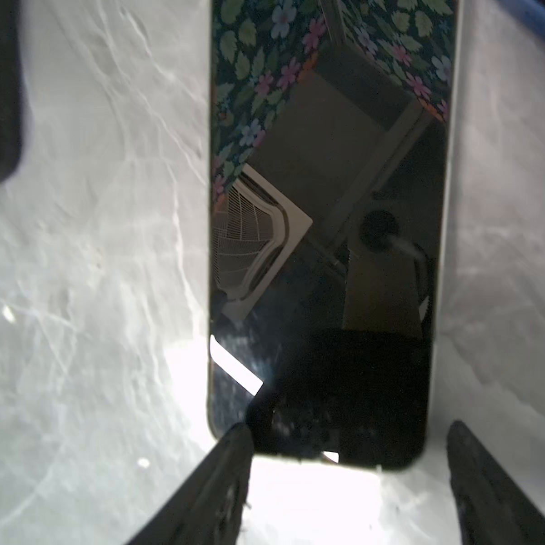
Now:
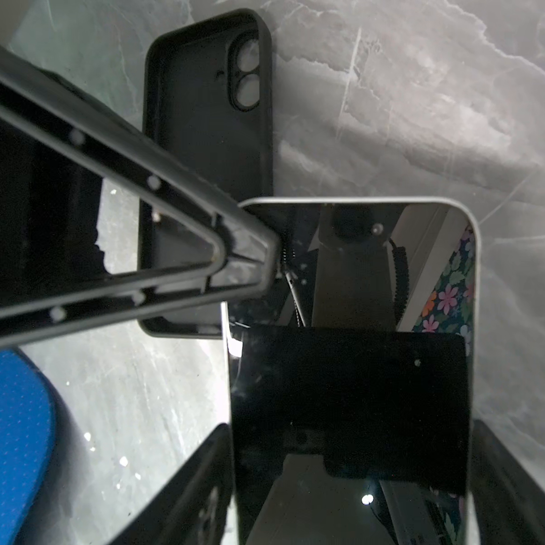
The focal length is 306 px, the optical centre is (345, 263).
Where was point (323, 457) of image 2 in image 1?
moved
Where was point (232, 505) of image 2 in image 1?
moved
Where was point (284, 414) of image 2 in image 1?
moved
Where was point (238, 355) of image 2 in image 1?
moved
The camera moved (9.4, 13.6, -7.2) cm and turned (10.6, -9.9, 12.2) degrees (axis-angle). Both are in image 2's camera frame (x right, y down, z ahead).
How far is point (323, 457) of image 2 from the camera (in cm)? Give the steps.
Match in image 1: it moved, so can't triangulate
Estimated depth ≈ 8.1 cm
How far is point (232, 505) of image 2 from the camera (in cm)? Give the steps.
Match in image 1: it moved, so can't triangulate
Estimated depth ≈ 8.3 cm
